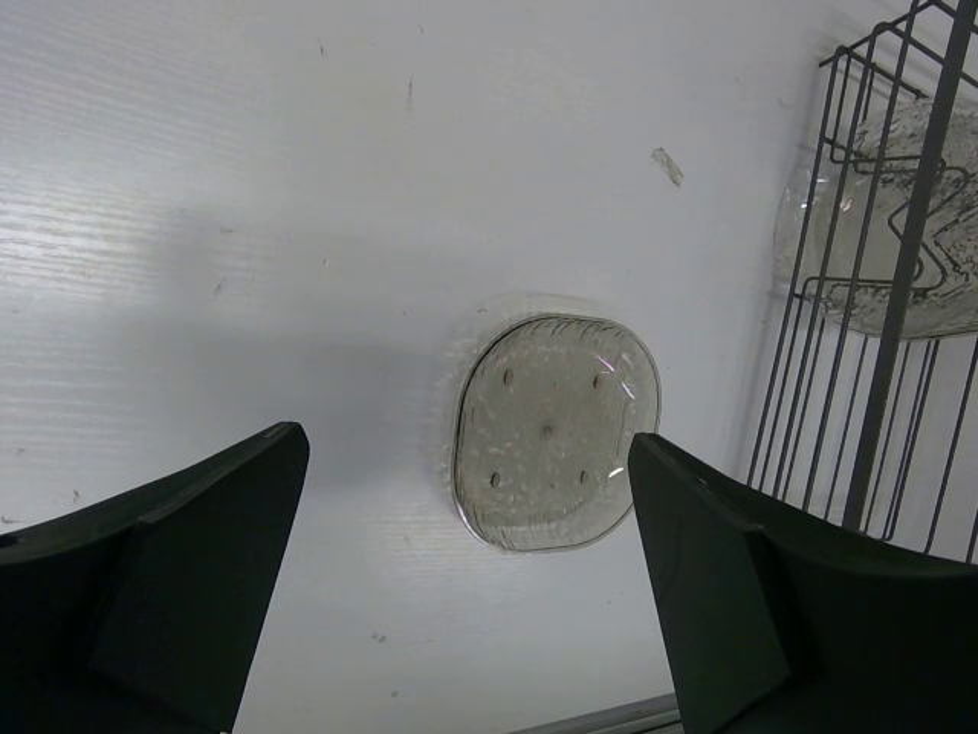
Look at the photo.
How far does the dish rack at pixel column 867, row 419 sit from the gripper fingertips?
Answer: approx. 30.0 centimetres
